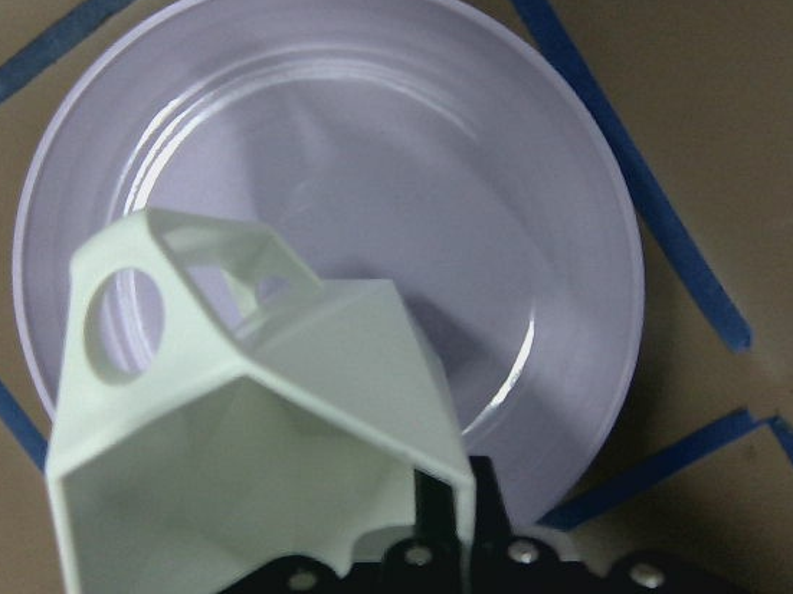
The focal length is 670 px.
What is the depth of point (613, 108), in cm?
21.9
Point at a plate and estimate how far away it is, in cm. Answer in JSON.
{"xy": [419, 148], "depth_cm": 22.3}
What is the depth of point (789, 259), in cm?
22.5
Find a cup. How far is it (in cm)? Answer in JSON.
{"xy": [232, 435], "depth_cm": 18.1}
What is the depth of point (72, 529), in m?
0.139
